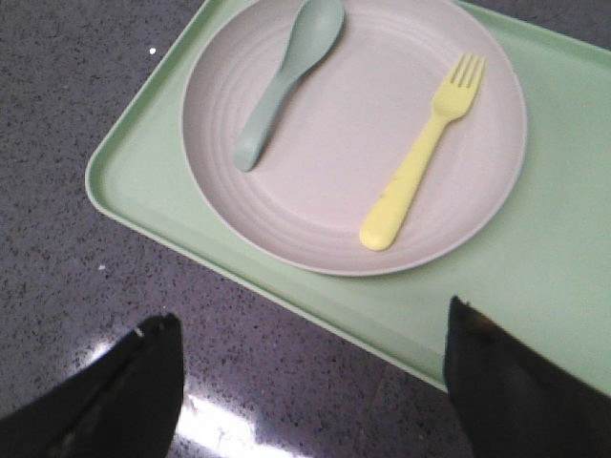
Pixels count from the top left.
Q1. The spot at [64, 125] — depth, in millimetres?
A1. 356 mm.

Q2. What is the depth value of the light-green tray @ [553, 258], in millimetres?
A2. 297 mm.

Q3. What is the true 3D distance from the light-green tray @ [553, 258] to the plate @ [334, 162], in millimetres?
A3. 152 mm.

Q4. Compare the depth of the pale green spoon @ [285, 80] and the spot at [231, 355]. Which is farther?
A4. The pale green spoon @ [285, 80].

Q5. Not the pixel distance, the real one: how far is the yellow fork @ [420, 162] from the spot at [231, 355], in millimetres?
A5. 174 mm.

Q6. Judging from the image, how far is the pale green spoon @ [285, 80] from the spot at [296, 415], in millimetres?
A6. 230 mm.

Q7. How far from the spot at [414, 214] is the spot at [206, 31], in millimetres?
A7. 220 mm.

